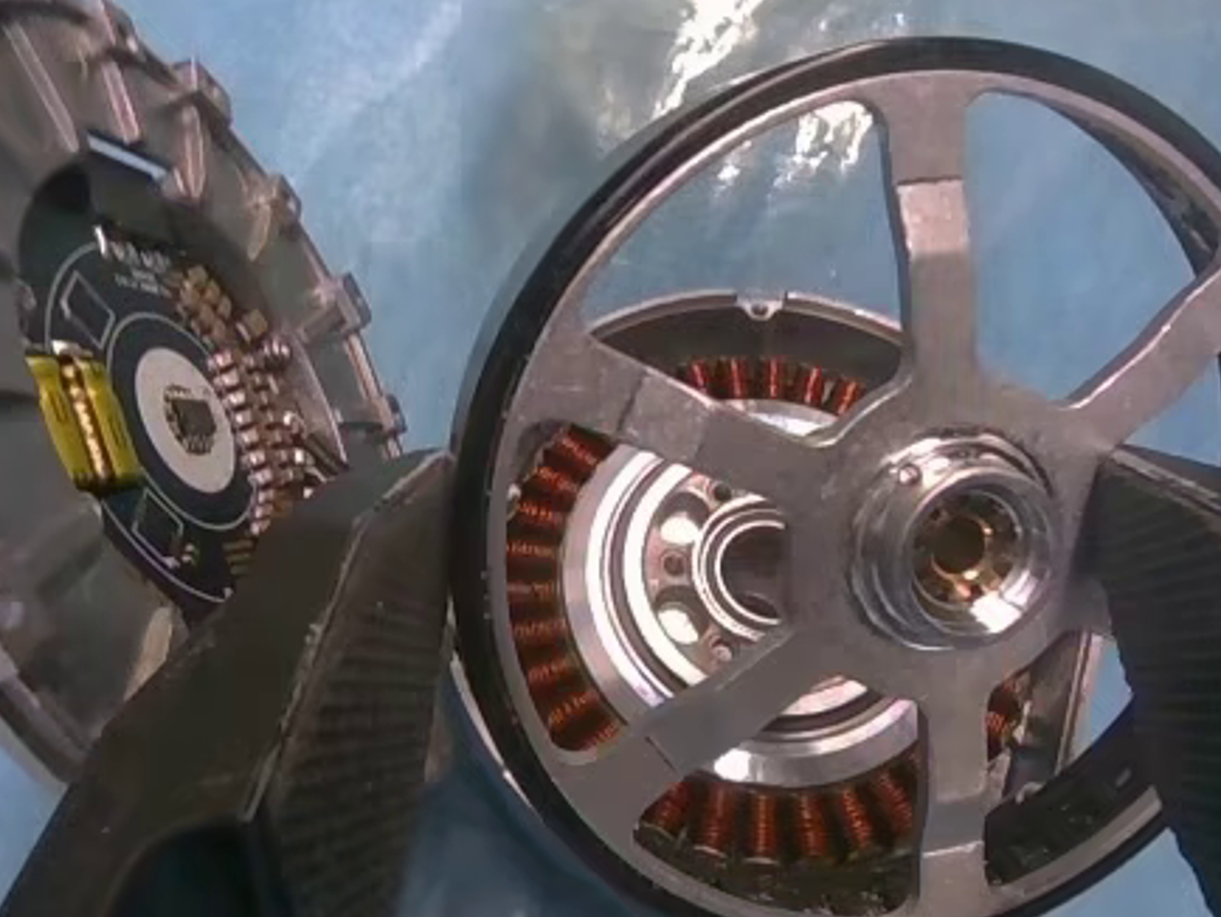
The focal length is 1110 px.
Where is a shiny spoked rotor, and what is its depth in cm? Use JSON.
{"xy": [687, 651], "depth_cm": 14.7}
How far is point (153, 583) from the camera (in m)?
0.104
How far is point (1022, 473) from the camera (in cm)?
9.7
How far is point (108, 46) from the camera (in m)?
0.120
